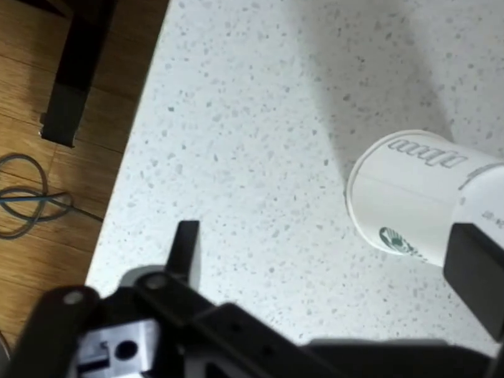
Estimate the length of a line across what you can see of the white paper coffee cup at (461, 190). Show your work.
True size ≈ 5.6 cm
Endpoints: (436, 263), (476, 151)
Size in the image = √((476 - 436)² + (263 - 151)²) = 119 px
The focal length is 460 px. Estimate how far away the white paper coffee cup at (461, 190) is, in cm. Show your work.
Distance from the camera = focal length · true size / size in the image = 460 · 5.6 / 119 = 21.6 cm
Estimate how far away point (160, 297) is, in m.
0.108
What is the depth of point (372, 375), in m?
0.086
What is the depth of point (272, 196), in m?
0.281
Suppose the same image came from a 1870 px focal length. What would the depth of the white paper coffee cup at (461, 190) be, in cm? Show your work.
Distance from the camera = focal length · true size / size in the image = 1870 · 5.6 / 119 = 88.0 cm
